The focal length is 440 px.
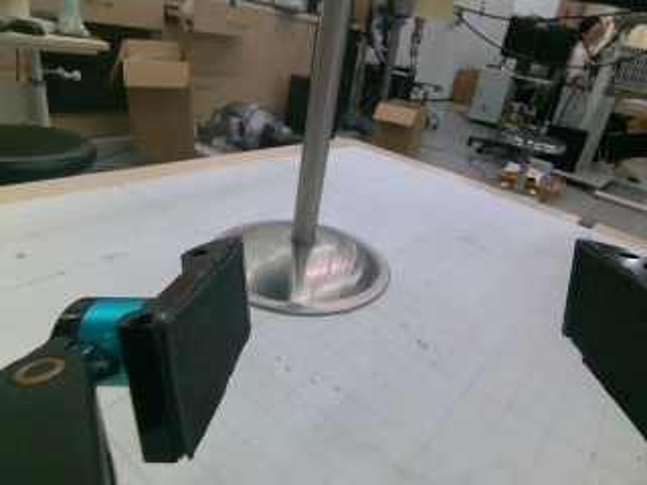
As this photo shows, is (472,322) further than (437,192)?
No

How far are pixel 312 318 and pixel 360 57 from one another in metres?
3.629

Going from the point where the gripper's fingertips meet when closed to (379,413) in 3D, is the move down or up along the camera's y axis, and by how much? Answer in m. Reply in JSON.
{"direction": "down", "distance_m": 0.083}

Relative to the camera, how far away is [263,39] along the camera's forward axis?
2.999 m

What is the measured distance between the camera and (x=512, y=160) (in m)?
3.238

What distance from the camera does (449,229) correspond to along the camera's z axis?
46.7 centimetres

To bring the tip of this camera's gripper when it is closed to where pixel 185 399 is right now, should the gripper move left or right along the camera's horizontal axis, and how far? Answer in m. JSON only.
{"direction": "left", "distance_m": 0.042}

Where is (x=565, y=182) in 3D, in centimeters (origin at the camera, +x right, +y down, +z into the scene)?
(173.4, -42.9, 299.4)

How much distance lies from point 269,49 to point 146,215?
2.980 metres

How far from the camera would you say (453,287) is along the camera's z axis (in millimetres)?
357

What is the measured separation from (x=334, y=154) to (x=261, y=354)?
1.477 feet

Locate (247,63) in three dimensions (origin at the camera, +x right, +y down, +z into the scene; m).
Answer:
(-0.498, -1.194, 2.977)

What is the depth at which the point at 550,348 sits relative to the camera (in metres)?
0.297

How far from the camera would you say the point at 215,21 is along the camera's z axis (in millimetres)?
2642

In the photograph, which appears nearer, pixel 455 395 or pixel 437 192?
pixel 455 395

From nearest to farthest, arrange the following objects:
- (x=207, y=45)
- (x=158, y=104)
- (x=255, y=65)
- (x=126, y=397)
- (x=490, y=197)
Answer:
1. (x=126, y=397)
2. (x=490, y=197)
3. (x=158, y=104)
4. (x=207, y=45)
5. (x=255, y=65)

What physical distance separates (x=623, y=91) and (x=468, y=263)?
147.02 inches

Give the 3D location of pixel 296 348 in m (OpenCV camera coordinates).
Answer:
(-0.016, 0.064, 0.269)

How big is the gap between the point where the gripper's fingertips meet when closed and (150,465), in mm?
152

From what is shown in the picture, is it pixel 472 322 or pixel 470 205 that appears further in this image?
pixel 470 205

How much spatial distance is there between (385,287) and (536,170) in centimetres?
278.8

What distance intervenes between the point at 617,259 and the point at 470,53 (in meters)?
4.849

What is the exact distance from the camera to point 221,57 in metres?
2.798

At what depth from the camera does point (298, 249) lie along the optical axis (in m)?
0.354

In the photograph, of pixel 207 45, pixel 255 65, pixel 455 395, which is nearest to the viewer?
pixel 455 395

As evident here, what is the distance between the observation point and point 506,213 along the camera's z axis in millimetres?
537

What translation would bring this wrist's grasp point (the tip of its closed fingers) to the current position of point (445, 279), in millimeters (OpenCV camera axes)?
(84, 24, 254)
